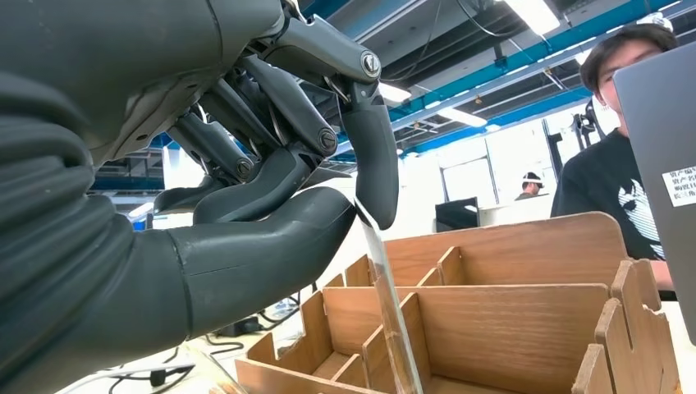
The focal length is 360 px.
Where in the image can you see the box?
[510,245]

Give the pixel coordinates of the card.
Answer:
(387, 304)

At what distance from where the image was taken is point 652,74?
0.28 m

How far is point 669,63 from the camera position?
274mm
